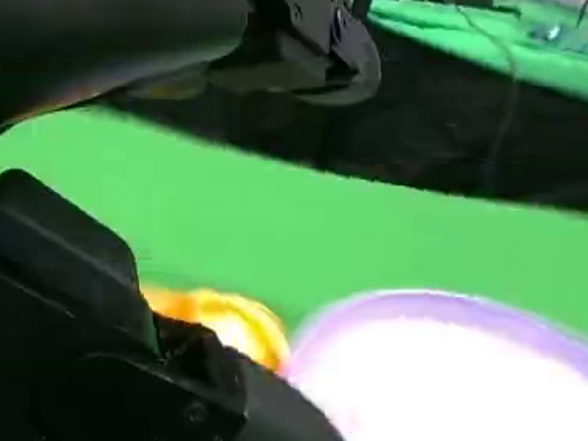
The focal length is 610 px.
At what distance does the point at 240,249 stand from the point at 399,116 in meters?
0.545

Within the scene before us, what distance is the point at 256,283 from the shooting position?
1.213ft

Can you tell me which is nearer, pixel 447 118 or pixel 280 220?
pixel 280 220

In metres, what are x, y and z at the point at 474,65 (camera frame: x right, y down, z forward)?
(0.246, -0.213, 0.845)

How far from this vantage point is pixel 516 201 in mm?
930

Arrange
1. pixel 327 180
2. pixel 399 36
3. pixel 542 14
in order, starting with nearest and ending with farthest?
pixel 327 180 → pixel 399 36 → pixel 542 14

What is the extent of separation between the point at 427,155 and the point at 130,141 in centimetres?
50.8

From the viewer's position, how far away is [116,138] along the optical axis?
53.6cm

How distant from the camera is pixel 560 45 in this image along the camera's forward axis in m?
0.960

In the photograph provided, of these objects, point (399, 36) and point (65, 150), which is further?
point (399, 36)

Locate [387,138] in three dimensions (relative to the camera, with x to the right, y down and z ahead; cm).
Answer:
(13.6, -12.1, 90.3)

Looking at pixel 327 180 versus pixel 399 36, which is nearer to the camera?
pixel 327 180

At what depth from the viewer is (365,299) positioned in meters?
0.332

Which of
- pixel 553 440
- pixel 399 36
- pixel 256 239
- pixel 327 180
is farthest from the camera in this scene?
pixel 399 36

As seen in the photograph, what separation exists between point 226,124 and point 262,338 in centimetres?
66.8

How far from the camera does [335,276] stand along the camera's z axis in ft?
1.301

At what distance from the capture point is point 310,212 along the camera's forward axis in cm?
47.3

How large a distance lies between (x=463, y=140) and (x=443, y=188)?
0.080 m

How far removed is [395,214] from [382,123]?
1.376ft

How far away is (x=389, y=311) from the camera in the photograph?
13.28 inches

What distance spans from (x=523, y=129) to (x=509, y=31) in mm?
179

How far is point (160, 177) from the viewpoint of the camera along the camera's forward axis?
1.570 feet

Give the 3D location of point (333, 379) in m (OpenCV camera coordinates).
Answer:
(0.019, 0.077, 0.296)
